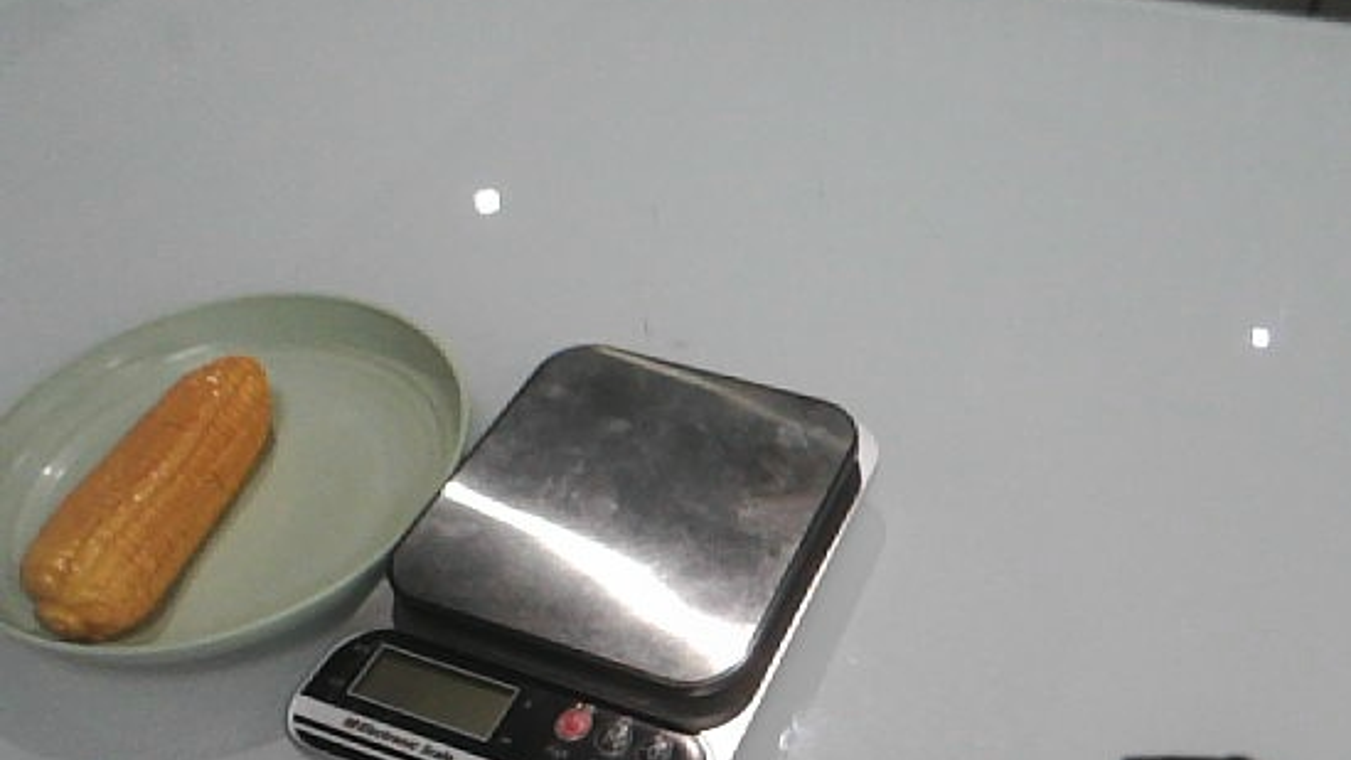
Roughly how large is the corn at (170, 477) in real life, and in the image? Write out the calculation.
True size ≈ 13.3 cm
Edges: (51, 627), (260, 366)
Size in pixels = √((260 − 51)² + (627 − 366)²) = 334 px
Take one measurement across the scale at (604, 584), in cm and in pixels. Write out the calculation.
True size ≈ 14.0 cm
Edges: (429, 507), (770, 673)
Size in pixels = √((770 − 429)² + (673 − 507)²) = 379 px
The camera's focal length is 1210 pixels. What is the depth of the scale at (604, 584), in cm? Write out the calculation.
Depth = focal length × true size ÷ size in pixels = 1210 × 14.0 ÷ 379 = 44.7 cm
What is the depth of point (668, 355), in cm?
56.2
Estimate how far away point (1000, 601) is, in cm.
45.8
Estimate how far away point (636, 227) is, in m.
0.64
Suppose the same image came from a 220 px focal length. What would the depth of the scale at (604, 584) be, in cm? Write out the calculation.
Depth = focal length × true size ÷ size in pixels = 220 × 14.0 ÷ 379 = 8.1 cm
